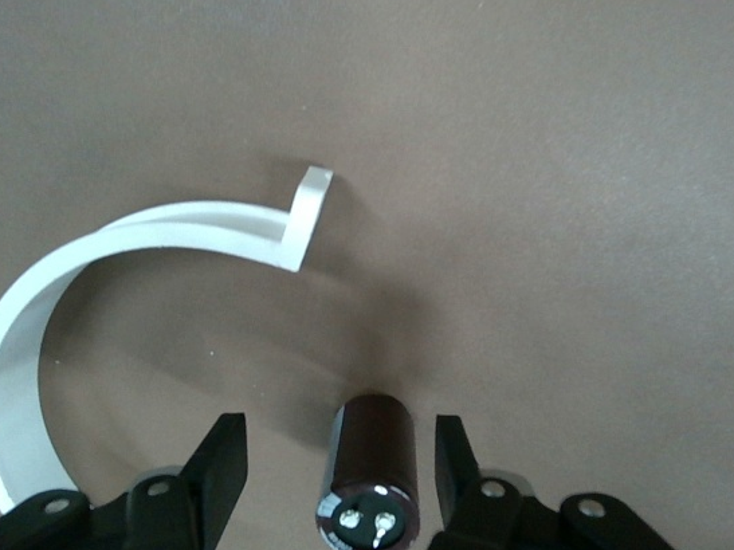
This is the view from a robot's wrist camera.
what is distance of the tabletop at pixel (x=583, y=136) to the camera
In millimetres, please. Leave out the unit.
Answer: 150
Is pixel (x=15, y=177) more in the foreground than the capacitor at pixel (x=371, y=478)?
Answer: no
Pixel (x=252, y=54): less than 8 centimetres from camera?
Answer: no
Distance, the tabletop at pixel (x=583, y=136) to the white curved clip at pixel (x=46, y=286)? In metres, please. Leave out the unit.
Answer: 0.161
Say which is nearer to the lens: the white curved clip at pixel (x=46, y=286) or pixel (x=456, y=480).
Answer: pixel (x=456, y=480)
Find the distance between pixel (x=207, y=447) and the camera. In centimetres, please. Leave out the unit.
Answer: 13.7
